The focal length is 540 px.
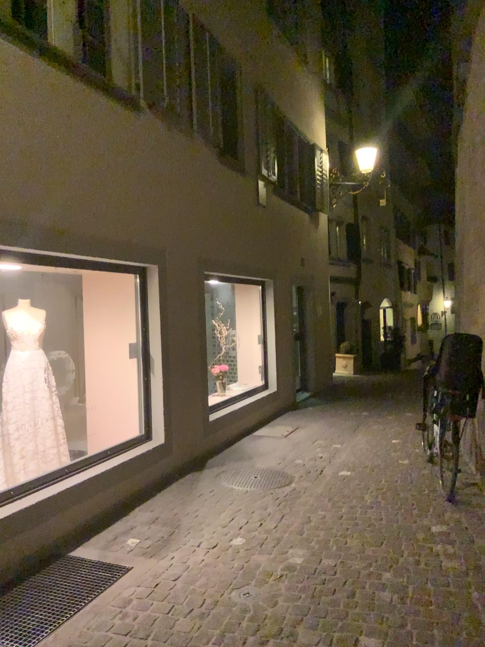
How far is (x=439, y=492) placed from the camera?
4211 millimetres

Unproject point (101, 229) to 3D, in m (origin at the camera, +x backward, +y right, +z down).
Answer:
(-4.32, -1.13, -0.69)

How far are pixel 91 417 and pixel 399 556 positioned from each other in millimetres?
2652

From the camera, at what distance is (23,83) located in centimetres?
353

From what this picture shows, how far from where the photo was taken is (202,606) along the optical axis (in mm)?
2910

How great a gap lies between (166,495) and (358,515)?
1.63 meters

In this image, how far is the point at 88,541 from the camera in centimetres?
377

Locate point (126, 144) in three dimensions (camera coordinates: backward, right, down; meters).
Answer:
(-4.69, -1.00, -1.50)

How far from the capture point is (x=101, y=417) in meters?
4.65

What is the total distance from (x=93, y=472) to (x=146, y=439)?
831mm

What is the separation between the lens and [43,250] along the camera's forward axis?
3.71 meters

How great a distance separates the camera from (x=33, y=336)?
4684mm

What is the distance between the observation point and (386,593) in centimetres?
291

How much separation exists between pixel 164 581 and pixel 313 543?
3.33 ft

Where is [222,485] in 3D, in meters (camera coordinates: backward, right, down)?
(-4.86, -0.17, 1.52)

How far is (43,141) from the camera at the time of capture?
3.71m

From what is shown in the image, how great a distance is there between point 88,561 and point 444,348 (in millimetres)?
2975

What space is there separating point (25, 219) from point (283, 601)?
2.80 m
